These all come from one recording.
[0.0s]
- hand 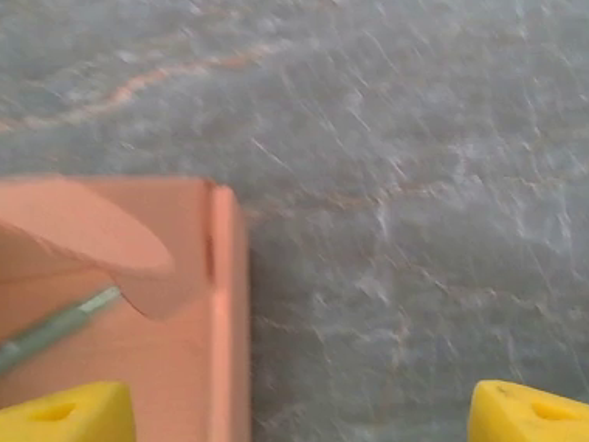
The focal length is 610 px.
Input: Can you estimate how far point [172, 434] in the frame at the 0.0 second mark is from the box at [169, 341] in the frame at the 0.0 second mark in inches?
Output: 1.4
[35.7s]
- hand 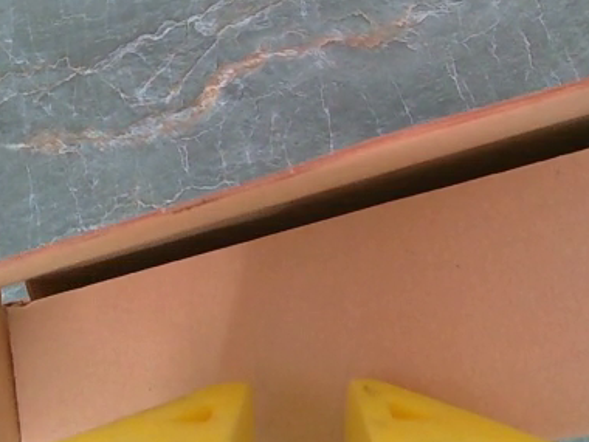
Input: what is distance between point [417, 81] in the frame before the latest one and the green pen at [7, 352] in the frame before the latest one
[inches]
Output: 8.4
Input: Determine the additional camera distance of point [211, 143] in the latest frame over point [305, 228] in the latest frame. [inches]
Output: 5.2
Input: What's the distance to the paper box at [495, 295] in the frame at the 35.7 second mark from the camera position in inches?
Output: 3.4
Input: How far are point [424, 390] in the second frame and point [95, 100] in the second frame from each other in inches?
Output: 7.9
